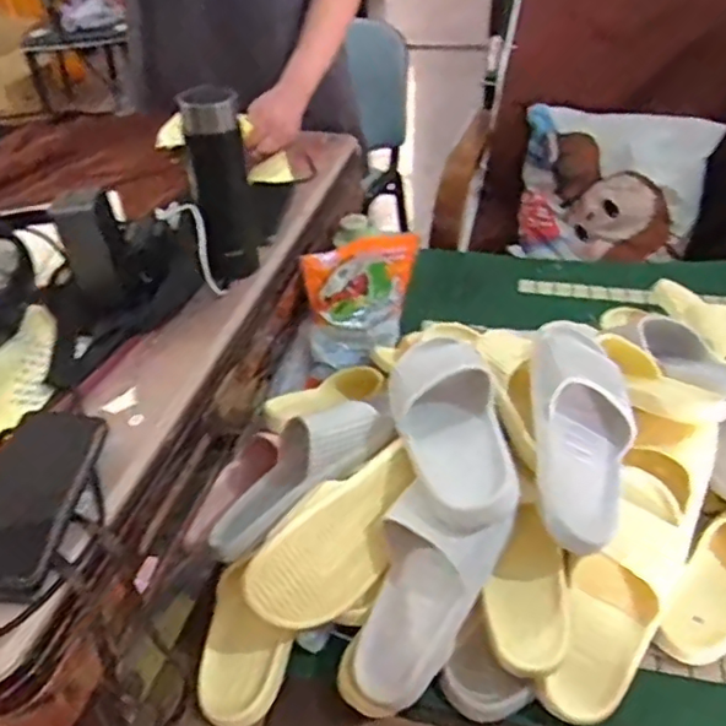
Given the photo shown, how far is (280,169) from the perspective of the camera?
3.443 ft

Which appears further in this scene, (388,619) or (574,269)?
(574,269)

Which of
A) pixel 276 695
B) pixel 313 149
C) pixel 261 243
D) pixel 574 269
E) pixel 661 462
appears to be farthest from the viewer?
pixel 574 269

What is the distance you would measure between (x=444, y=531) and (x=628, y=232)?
111.3 cm

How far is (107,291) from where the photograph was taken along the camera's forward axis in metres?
0.769

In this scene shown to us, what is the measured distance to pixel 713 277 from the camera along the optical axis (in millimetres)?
1347

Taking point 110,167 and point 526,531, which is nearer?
point 526,531

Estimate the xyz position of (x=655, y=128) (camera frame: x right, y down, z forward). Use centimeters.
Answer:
(63.5, -51.0, 152.7)

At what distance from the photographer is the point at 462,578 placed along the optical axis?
25.60 inches

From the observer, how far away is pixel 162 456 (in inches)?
26.65

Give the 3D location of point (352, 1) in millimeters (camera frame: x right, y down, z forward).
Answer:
(-17, -578, 1127)

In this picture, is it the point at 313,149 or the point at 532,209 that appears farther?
the point at 532,209

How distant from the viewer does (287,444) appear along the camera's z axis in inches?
30.35

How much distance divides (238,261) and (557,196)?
96.1 cm

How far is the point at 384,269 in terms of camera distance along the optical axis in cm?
102.0

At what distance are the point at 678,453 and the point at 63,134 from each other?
41.42 inches

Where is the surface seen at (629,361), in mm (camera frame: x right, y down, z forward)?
(331, -2, 873)

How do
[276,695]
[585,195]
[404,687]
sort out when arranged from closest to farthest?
[404,687], [276,695], [585,195]

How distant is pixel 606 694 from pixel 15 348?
69.4 cm

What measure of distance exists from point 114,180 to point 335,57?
0.392 meters

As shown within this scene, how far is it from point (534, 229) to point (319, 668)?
115.7 cm

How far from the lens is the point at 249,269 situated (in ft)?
2.818

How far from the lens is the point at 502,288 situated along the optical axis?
4.356 ft
